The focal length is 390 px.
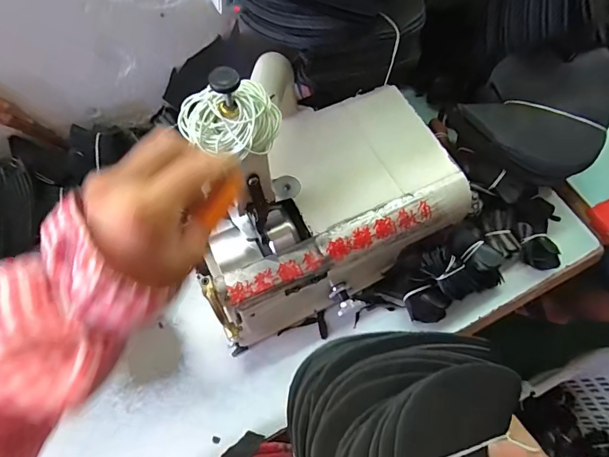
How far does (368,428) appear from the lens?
0.258 metres

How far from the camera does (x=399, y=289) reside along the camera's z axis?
565mm

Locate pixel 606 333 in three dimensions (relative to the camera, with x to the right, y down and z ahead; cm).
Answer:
(88.4, 30.9, 112.8)

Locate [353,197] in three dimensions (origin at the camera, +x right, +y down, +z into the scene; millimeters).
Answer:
(63, -40, 499)

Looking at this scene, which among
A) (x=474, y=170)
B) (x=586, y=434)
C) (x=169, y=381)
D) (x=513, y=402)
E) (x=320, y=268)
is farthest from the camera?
(x=586, y=434)

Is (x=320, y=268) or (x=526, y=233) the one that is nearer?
(x=320, y=268)

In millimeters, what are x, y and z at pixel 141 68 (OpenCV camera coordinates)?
(-248, -242, 585)

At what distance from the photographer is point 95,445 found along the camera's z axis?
19.79 inches

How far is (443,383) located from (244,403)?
0.334 m

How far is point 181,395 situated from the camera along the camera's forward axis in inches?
20.78

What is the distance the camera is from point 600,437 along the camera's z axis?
1.100 m

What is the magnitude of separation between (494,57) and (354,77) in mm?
214

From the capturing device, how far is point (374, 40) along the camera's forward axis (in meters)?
0.505

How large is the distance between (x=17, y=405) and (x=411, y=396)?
232 mm

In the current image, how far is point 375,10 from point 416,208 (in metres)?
0.246

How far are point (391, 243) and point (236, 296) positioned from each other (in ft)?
0.679

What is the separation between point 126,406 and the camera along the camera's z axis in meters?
0.519

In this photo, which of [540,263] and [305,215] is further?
[540,263]

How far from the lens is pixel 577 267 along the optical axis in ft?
1.983

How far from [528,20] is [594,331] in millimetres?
1015

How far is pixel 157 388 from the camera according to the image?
1.740 feet

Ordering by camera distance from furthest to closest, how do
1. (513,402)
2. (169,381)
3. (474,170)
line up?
(474,170)
(169,381)
(513,402)

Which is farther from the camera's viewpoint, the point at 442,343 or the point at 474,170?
the point at 474,170
